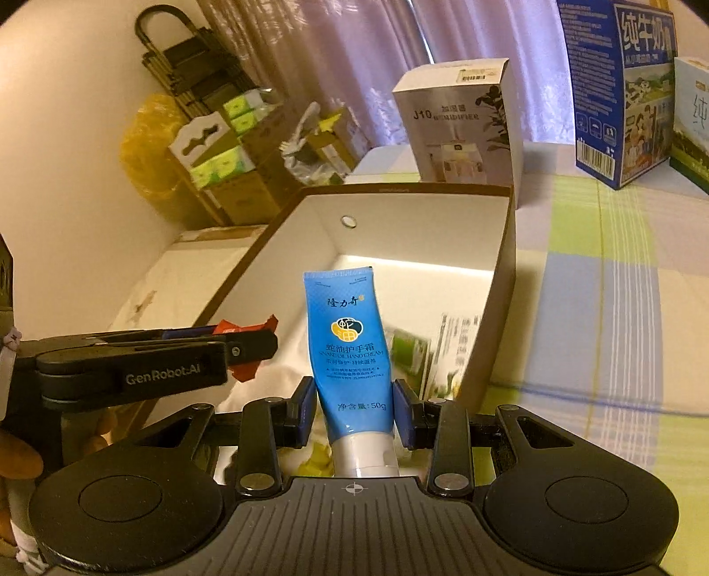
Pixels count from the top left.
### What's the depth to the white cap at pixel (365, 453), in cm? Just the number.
12

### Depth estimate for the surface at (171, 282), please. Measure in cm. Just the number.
124

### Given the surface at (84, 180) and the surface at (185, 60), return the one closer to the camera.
surface at (84, 180)

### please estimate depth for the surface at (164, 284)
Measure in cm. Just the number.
125

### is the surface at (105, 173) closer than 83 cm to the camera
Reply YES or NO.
NO

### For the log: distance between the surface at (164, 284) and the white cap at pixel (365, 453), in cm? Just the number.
141

